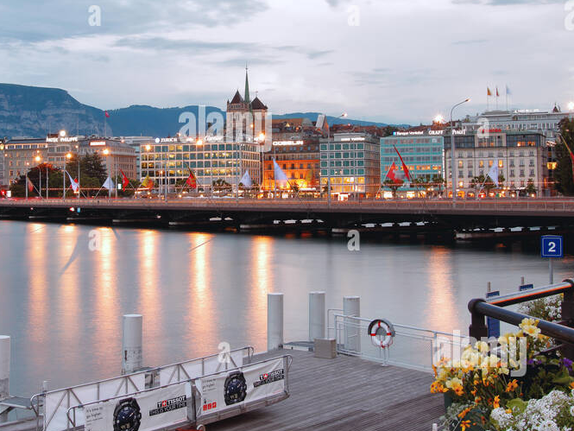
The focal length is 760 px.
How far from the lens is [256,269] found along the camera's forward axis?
7049 centimetres

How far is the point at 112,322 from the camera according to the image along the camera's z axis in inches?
1724

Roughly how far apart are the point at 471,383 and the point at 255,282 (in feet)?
181

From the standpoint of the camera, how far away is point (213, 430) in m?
14.0

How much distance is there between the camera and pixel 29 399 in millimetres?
15240

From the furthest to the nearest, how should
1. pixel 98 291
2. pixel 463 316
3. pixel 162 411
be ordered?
pixel 98 291, pixel 463 316, pixel 162 411

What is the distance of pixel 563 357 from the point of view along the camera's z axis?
6.40m

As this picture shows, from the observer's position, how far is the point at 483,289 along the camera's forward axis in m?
55.1

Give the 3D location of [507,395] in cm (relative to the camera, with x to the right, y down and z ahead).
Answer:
(175, 142, 636)

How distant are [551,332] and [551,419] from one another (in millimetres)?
510

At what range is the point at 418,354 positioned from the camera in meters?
27.1

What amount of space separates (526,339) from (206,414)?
8.64m

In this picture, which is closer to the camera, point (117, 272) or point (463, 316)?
point (463, 316)

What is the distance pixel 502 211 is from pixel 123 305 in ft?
151

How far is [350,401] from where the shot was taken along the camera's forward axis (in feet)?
52.6

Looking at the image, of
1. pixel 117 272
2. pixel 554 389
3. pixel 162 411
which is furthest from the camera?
pixel 117 272

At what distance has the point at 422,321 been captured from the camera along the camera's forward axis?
4443cm

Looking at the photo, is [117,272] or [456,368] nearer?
[456,368]

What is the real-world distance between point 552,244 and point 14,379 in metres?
20.2

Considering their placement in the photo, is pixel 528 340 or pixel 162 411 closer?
pixel 528 340

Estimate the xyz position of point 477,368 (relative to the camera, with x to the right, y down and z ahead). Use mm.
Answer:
(1546, 1242, 6485)

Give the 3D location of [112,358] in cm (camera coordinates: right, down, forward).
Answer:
(-775, 634, 3374)

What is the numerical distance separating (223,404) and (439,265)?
197 feet
